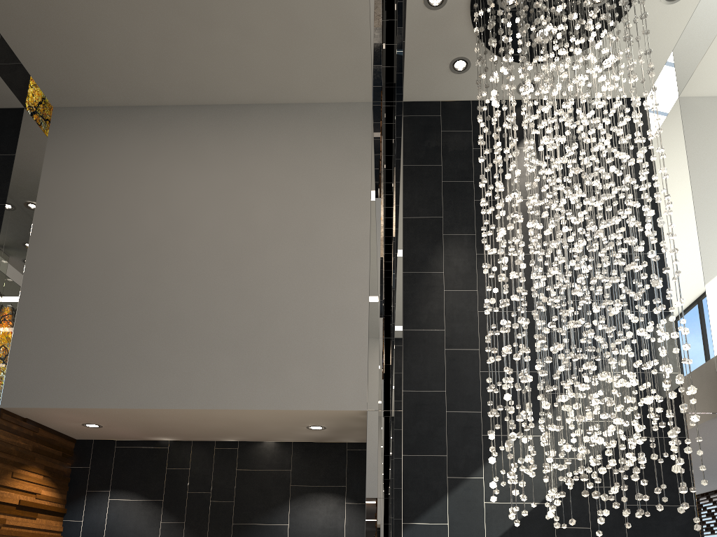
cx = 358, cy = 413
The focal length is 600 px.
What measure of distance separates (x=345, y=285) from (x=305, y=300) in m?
0.38

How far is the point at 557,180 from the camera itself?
14.2 ft

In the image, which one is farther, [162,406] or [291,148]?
[291,148]

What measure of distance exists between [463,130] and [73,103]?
3.87 meters

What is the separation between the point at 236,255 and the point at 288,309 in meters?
0.74

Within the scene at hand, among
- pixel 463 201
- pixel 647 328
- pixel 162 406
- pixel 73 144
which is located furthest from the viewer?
pixel 73 144

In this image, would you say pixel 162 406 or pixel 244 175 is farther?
pixel 244 175

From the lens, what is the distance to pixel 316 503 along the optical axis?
20.4 ft

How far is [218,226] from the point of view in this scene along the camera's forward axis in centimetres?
564

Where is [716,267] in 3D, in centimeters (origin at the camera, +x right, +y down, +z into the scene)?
(315, -128, 531)

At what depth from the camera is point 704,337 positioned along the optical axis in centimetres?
515

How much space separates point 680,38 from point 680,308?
2.30 m

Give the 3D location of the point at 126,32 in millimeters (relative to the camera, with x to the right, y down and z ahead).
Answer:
(-2002, -3290, 5208)

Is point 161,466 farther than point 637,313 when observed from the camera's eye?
Yes

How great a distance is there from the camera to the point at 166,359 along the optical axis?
5315 mm

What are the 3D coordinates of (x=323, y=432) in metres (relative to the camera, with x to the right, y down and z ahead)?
(-0.35, 0.19, 5.95)

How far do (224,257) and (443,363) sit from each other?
87.9 inches

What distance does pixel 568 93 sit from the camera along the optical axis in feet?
18.9

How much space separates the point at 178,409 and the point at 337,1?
3592mm

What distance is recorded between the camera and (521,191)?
5.59 meters

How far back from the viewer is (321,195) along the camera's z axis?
223 inches

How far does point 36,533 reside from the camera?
228 inches

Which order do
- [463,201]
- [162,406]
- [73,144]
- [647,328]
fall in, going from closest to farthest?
[647,328]
[162,406]
[463,201]
[73,144]
